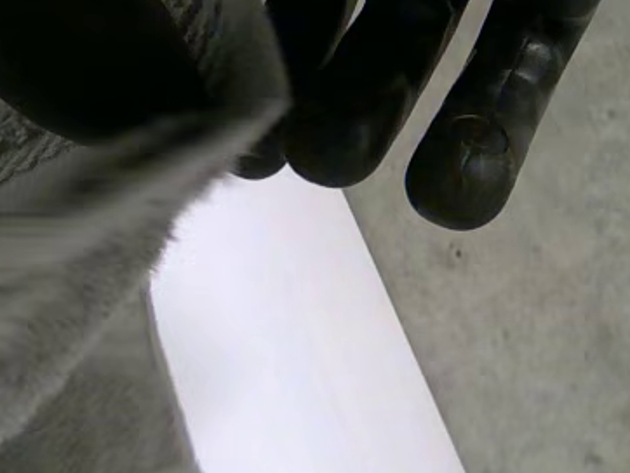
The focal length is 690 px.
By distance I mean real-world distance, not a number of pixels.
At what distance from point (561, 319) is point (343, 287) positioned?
0.605ft

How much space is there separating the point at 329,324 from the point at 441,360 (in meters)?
0.146

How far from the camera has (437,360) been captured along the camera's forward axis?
651 mm

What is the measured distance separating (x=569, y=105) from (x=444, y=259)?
0.559 ft

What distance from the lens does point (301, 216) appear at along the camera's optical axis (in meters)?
0.603

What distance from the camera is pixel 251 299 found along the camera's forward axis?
487 mm

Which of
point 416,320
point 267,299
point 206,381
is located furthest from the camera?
point 416,320

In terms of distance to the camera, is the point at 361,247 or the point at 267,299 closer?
the point at 267,299

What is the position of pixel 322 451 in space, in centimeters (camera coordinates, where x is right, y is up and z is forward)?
(0.5, -15.0, 48.3)

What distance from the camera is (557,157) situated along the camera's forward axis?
60.4 cm

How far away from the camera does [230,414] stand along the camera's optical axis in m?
0.423

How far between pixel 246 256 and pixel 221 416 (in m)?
0.129

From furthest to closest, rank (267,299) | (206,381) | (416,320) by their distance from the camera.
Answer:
(416,320)
(267,299)
(206,381)

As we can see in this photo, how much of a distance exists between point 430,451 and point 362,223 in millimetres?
220

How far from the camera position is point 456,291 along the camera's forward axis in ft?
2.112

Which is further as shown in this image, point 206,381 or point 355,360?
point 355,360

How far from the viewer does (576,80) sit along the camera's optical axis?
1.957ft

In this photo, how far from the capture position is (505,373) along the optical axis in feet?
2.044

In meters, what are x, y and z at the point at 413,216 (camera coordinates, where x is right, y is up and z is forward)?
(0.092, 0.019, 0.663)

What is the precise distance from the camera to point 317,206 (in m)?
0.635

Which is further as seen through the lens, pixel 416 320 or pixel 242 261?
pixel 416 320

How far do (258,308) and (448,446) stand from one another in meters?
0.255

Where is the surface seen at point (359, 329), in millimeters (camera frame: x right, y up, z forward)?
(37, -80, 596)
